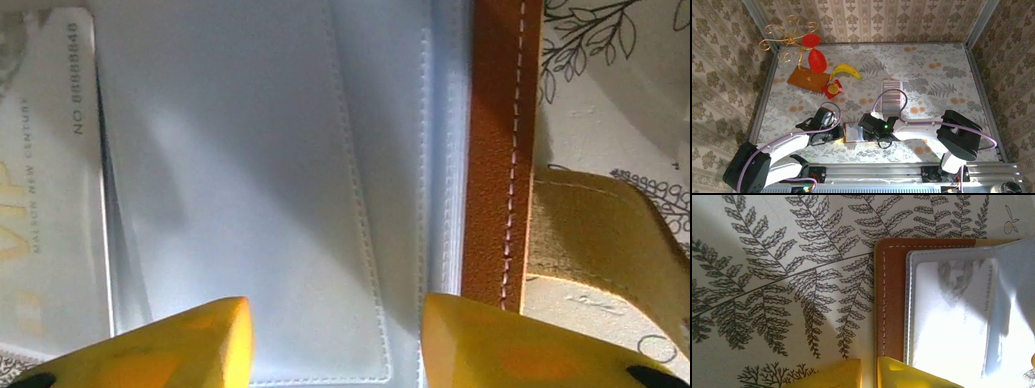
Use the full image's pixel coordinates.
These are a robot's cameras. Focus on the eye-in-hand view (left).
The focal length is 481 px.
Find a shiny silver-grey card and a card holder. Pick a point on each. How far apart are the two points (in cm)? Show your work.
Shiny silver-grey card: pixel (22, 202), depth ≈ 11.8 cm
Card holder: pixel (501, 91), depth ≈ 8.8 cm
Offset in the image plane ≈ 11.1 cm
Depth offset = 11.8 − 8.8 = 3.0 cm
Straight-line distance = √(offset in the image plane² + depth offset²) = √(11.1² + 3.0²) = 11.5 cm
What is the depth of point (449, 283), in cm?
9.6
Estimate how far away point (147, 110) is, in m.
0.106
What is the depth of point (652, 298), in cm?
8.8
